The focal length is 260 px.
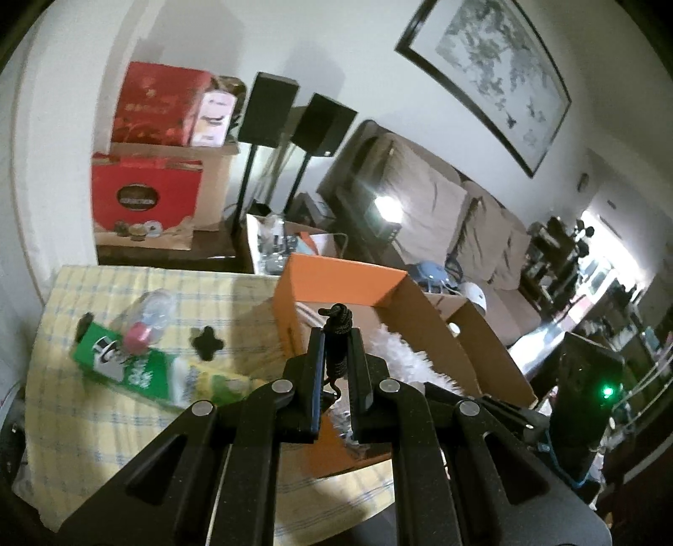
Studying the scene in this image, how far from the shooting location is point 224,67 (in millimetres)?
682

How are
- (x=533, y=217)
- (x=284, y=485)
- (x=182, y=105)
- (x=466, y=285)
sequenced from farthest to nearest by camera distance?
(x=533, y=217), (x=466, y=285), (x=182, y=105), (x=284, y=485)

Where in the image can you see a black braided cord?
(337, 349)

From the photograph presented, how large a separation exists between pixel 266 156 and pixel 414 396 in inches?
44.47

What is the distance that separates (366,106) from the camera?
39.09 inches

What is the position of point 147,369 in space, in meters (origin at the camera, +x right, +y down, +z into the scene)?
(-0.190, 0.100, 0.199)

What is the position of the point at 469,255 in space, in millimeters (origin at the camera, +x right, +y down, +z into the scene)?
(796, -96, 1387)

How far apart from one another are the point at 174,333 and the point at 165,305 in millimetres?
42

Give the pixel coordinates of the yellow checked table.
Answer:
[63, 403]

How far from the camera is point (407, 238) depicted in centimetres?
106.3

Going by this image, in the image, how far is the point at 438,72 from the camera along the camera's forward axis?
0.934m

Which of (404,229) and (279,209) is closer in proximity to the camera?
(404,229)

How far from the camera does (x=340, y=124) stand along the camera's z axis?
2.730ft

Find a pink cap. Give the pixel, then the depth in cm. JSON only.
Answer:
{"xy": [136, 339], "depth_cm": 19.2}

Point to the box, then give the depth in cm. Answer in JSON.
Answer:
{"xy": [337, 282], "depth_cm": 43.6}

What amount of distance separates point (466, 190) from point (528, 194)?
46.45 inches

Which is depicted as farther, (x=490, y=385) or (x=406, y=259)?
(x=406, y=259)

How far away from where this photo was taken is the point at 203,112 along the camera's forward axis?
526mm

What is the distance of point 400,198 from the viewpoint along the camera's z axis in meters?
1.007

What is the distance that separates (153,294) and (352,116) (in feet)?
2.900

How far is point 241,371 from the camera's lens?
0.296 m
